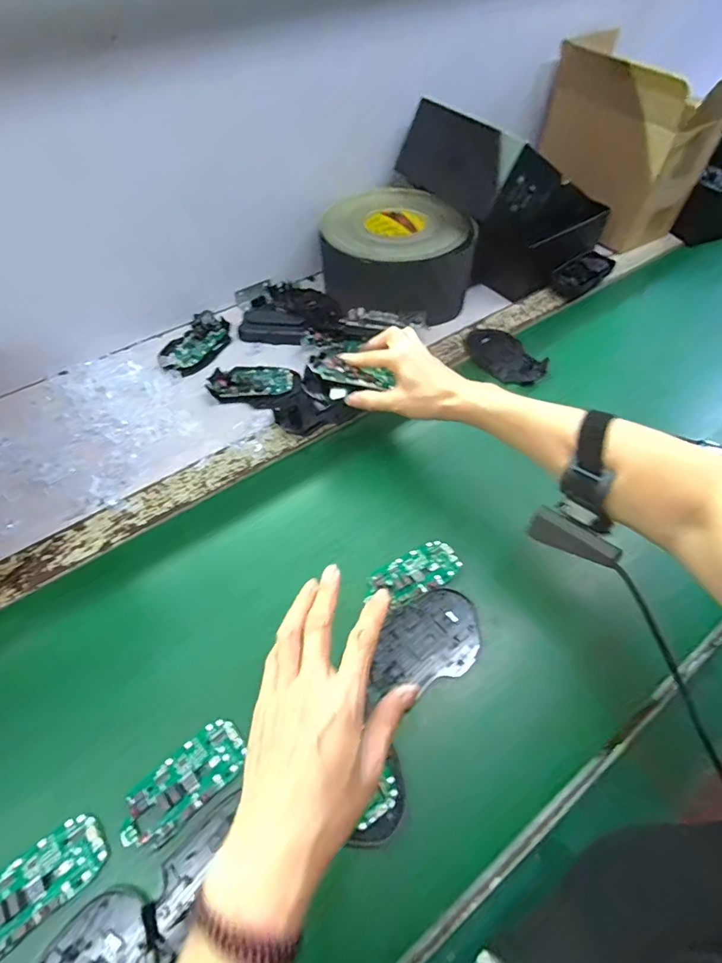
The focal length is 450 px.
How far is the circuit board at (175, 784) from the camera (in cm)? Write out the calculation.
Edges: (120, 843), (238, 732)
Physical size ≈ 12.5 cm
Apparent size = √((238 − 120)² + (843 − 732)²) = 162 px
Depth = focal length × physical size / apparent size = 450 × 12.5 / 162 = 34.7 cm
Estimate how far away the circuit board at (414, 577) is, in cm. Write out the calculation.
Edges: (366, 596), (457, 555)
Physical size ≈ 9.8 cm
Apparent size = √((457 − 366)² + (596 − 555)²) = 100 px
Depth = focal length × physical size / apparent size = 450 × 9.8 / 100 = 44.1 cm
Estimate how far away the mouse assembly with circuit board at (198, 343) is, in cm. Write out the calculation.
Edges: (221, 316), (168, 371)
Physical size ≈ 10.7 cm
Apparent size = √((221 − 168)² + (371 − 316)²) = 76 px
Depth = focal length × physical size / apparent size = 450 × 10.7 / 76 = 63.4 cm
